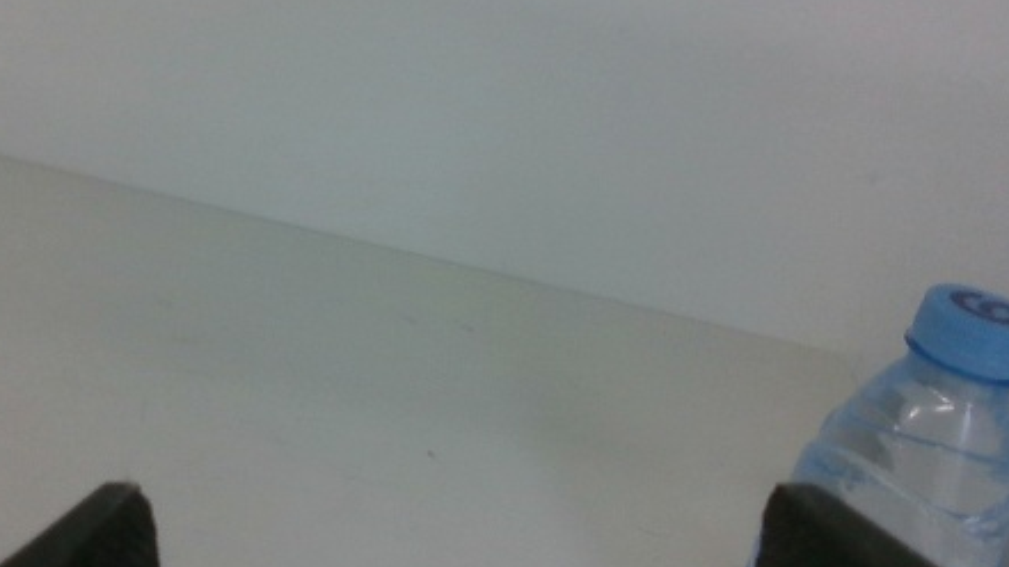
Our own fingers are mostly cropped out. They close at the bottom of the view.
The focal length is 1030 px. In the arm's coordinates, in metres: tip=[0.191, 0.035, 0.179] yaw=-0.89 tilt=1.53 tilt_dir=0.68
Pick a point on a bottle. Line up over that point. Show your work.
Bottle: pixel (909, 456)
Going straight down, the gripper lands: below the picture
Gap right in the picture ≈ 0.135 m
Gap up in the picture ≈ 0.136 m
Picture right, in the arm's axes = (cos(yaw), sin(yaw)) = (cos(-0.89), sin(-0.89)) = (0.629, -0.777)
Picture up, in the arm's axes = (-sin(yaw), cos(yaw)) = (0.777, 0.629)
Move = gap right · picture right + gap up · picture up = 0.135 · (0.629, -0.777) + 0.136 · (0.777, 0.629) = (0.191, -0.019) m
Goal = tip + move = (0.191, 0.035) + (0.191, -0.019) = (0.382, 0.016) m
Length of the move = √(0.191² + (-0.019)²) = 0.192 m
Lined up before moving (within 0.02 m)? 0.192 ≥ 0.02, so no
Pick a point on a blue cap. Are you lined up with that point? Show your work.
Blue cap: pixel (975, 332)
Going straight down, the gripper lands: below the picture
Gap right in the picture ≈ 0.135 m
Gap up in the picture ≈ 0.133 m
Picture right, in the arm's axes = (cos(yaw), sin(yaw)) = (cos(-0.89), sin(-0.89)) = (0.629, -0.777)
Picture up, in the arm's axes = (-sin(yaw), cos(yaw)) = (0.777, 0.629)
Move = gap right · picture right + gap up · picture up = 0.135 · (0.629, -0.777) + 0.133 · (0.777, 0.629) = (0.188, -0.021) m
Goal = tip + move = (0.191, 0.035) + (0.188, -0.021) = (0.379, 0.014) m
Length of the move = √(0.188² + (-0.021)²) = 0.189 m
Lined up (within 0.02 m)? 0.189 ≥ 0.02, so no
